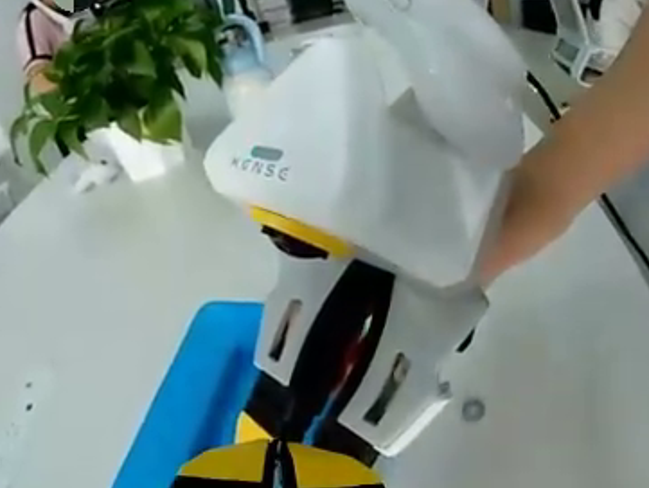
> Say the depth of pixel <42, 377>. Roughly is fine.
310mm
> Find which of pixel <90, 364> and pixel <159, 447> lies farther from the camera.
pixel <90, 364>
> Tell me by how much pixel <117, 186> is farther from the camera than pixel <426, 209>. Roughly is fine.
558mm
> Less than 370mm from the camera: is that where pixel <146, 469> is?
yes
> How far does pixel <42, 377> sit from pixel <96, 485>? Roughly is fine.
167mm
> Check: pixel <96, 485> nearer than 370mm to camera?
yes
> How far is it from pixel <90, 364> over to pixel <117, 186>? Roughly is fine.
434mm
